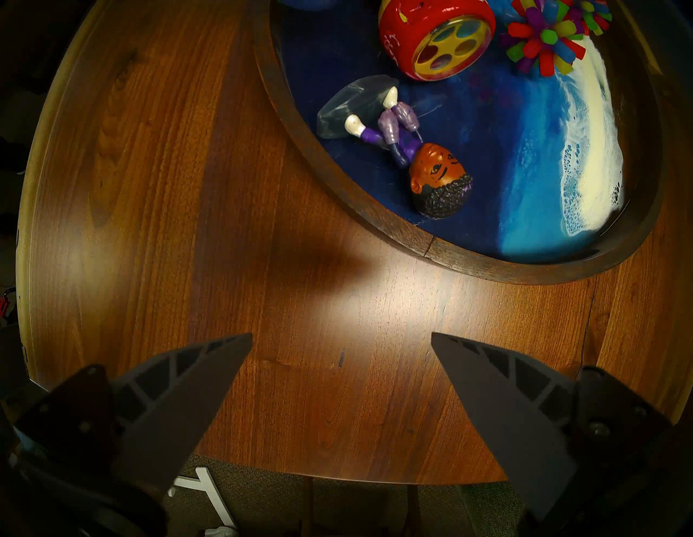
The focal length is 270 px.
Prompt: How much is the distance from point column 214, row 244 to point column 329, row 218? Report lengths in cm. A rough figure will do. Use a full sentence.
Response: Point column 214, row 244 and point column 329, row 218 sit about 10 centimetres from each other.

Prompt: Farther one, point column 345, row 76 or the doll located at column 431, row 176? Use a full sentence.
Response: Given point column 345, row 76 and the doll located at column 431, row 176, the farther one from the lens is point column 345, row 76.

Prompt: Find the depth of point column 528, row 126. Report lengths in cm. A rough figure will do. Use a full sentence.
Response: In camera coordinates, point column 528, row 126 has a depth of 20 centimetres.

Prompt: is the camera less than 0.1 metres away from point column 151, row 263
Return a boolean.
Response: False

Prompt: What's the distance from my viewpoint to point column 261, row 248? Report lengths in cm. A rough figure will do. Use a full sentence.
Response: The distance from the camera to point column 261, row 248 is 22 centimetres.

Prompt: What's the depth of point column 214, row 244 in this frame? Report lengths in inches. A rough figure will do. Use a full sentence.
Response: Looking through the camera, point column 214, row 244 is about 9 inches away.

